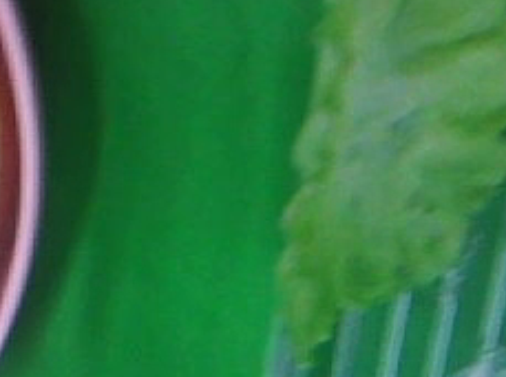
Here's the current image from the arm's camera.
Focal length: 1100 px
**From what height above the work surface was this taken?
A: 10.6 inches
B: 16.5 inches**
A: 10.6 inches

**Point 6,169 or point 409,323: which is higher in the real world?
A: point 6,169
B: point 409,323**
A: point 6,169

